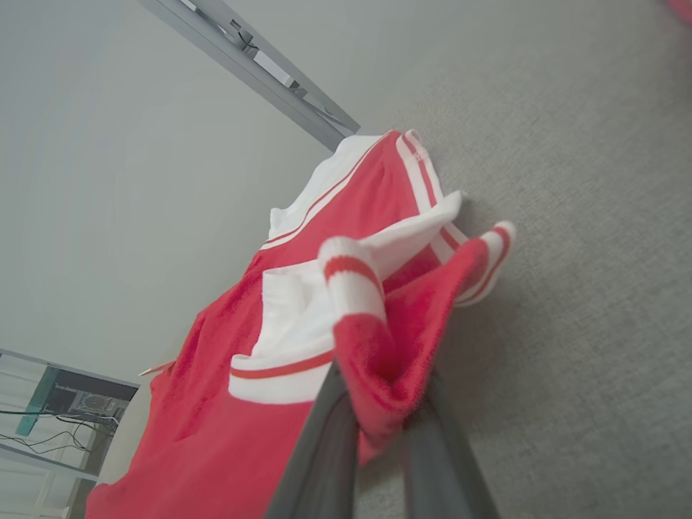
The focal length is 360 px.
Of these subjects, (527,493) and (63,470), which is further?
(63,470)

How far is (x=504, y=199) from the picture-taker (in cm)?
14.9

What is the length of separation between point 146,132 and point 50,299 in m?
0.487

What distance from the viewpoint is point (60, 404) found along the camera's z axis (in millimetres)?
1283

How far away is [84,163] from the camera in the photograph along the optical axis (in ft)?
2.080

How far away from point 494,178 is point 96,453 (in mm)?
1963

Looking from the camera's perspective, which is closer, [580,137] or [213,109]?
[580,137]

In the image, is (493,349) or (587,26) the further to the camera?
(587,26)

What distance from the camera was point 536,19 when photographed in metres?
0.189

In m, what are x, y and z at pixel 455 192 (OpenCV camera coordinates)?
(0.055, -0.034, 0.172)

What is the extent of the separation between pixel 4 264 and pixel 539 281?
97.4 cm

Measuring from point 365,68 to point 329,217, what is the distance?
1.455 ft

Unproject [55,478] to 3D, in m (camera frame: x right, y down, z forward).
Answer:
(-1.277, 0.965, 1.612)

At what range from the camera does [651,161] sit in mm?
104

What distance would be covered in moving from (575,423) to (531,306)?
1.50 inches

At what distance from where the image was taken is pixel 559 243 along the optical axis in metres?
0.119

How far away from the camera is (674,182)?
96 millimetres

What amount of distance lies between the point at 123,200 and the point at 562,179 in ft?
2.478

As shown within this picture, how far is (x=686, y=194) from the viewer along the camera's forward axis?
92mm

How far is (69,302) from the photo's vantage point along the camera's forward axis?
83.8 cm

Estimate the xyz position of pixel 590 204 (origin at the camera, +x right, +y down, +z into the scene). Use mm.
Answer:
(85, -19, 116)

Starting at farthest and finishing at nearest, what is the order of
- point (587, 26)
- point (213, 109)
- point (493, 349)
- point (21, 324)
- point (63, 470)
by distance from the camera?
point (63, 470), point (21, 324), point (213, 109), point (587, 26), point (493, 349)

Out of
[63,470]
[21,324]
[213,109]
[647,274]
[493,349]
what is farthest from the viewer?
[63,470]
